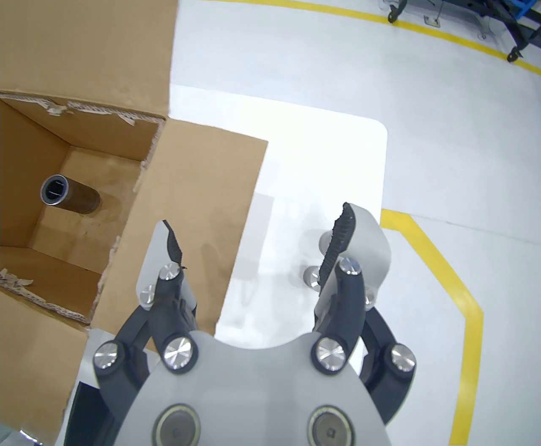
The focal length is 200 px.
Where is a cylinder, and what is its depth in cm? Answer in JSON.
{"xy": [69, 196], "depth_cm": 30.9}
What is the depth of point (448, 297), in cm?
83.2
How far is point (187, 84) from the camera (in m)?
1.189
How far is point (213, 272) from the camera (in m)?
0.187
